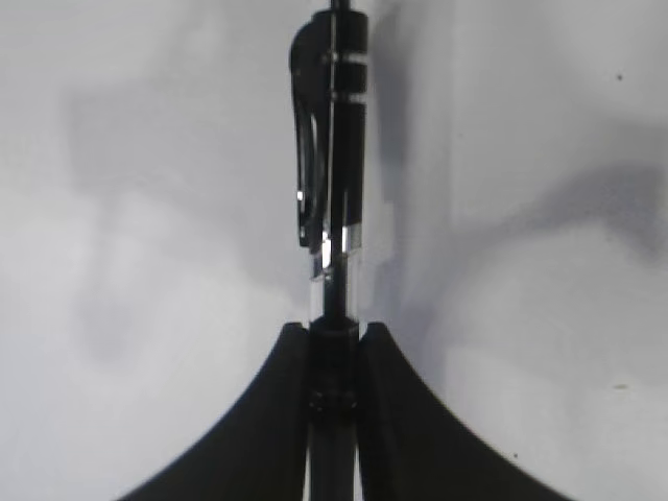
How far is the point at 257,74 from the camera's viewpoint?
132mm

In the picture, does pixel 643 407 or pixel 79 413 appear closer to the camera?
pixel 643 407

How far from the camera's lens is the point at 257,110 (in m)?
0.134

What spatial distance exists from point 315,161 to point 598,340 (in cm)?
9.3

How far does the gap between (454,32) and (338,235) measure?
59mm

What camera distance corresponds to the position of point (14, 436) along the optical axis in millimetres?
171

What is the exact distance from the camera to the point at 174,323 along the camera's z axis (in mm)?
153

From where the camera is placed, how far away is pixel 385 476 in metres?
0.068

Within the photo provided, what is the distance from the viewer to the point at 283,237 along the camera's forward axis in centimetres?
14.2

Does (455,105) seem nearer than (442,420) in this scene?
No

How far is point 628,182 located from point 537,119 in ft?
0.090

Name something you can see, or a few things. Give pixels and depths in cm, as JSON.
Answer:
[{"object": "black click pen", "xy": [333, 167], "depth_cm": 10.1}]

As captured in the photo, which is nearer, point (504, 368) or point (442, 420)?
point (442, 420)

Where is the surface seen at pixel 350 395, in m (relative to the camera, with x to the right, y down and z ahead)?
(0.003, 0.034, 0.105)

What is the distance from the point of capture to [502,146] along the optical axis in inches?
5.07

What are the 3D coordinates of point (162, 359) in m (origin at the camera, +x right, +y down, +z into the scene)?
(-0.053, 0.039, 0.157)

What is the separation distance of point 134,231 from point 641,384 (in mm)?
147

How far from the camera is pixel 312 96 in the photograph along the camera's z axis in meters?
0.098
